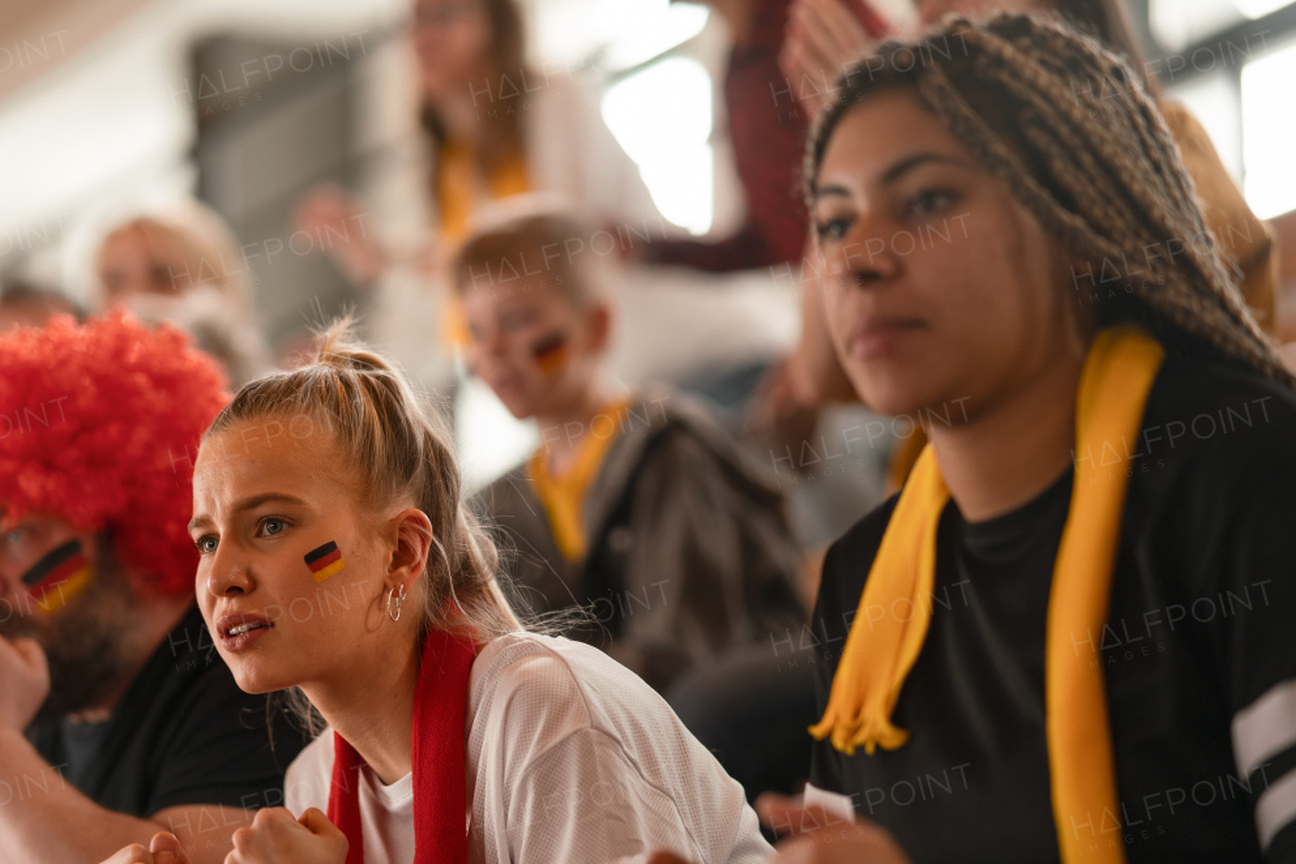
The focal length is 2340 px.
camera range to the red clown wig at [60, 441] (centimeters): 221
extra depth of the young boy at [614, 469] over pixel [958, 807] (centimeters): 113
proximity winner pixel [608, 433] vs the red scarf at [431, 835]: red scarf at [431, 835]
the yellow scarf at [1066, 617] or pixel [552, 543] nearer camera: yellow scarf at [1066, 617]
depth at the white t-shirt at [555, 815] (centimeters): 172
viewer distance to pixel [867, 200] (centimeters): 178
